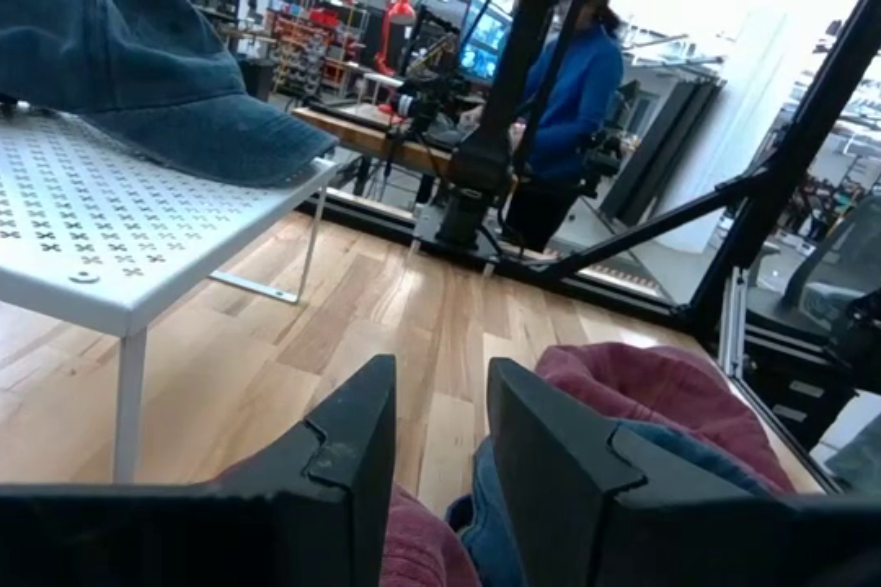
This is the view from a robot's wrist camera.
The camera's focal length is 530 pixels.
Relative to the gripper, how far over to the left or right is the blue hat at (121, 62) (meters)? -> 0.174 m to the left
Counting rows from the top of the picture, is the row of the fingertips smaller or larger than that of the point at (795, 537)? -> Smaller
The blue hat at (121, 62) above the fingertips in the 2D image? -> Yes
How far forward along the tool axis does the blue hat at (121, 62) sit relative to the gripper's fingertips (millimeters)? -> Approx. 240 mm
